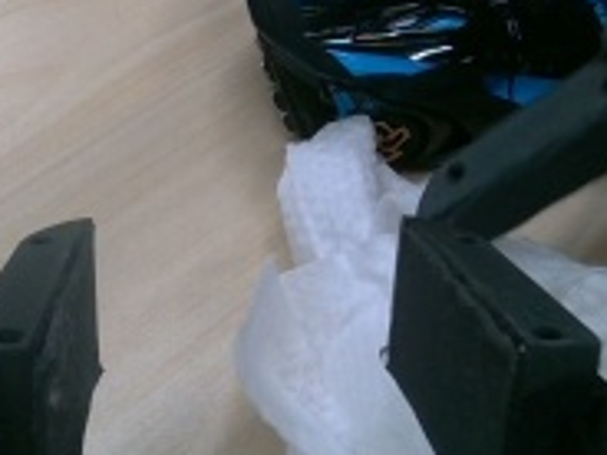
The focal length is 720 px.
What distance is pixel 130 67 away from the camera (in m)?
0.20

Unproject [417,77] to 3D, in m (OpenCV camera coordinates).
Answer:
(0.026, -0.035, 0.176)

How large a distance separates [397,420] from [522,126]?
5.4 centimetres

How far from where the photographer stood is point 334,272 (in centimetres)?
13.7

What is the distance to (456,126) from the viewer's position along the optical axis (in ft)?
0.60

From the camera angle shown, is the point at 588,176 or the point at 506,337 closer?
the point at 506,337

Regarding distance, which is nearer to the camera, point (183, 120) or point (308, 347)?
point (308, 347)

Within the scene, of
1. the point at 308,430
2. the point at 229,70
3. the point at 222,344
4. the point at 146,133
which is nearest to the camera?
the point at 308,430

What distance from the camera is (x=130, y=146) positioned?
178mm

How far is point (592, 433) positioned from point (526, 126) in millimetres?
68

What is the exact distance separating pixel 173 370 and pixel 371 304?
0.04 meters

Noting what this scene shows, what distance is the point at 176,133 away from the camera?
18.5 cm

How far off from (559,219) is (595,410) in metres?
0.13

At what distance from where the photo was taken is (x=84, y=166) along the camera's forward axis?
171mm

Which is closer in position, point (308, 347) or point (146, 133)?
point (308, 347)

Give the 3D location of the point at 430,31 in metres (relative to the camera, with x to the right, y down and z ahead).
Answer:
(0.030, -0.049, 0.185)

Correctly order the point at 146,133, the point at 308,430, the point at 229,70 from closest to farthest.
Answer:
the point at 308,430, the point at 146,133, the point at 229,70

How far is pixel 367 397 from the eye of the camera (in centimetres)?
11.6

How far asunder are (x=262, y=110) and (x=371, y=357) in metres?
0.10

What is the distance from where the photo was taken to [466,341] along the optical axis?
8.0cm

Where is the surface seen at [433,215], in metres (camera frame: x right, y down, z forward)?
(0.022, -0.002, 0.131)

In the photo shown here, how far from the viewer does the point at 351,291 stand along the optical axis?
134mm

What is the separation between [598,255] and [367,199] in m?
0.07
